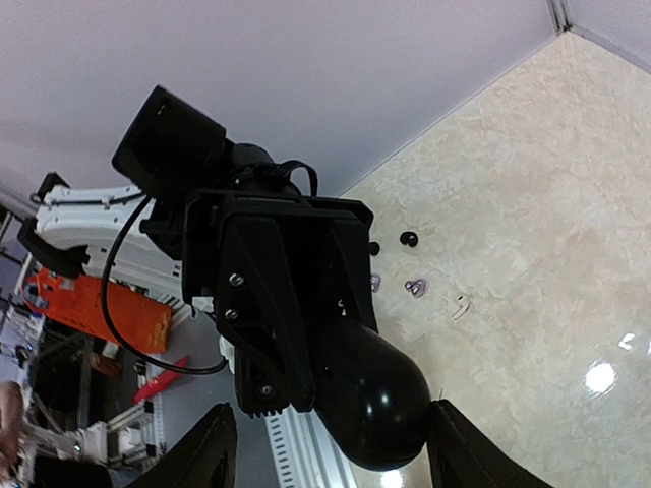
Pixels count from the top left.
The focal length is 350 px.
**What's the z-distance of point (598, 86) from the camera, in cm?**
39.0 cm.

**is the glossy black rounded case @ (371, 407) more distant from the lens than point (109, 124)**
No.

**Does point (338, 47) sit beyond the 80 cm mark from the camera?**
No.

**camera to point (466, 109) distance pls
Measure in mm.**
540 mm.

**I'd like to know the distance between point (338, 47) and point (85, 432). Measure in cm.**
114.4 cm.

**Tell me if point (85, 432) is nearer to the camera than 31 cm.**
No.

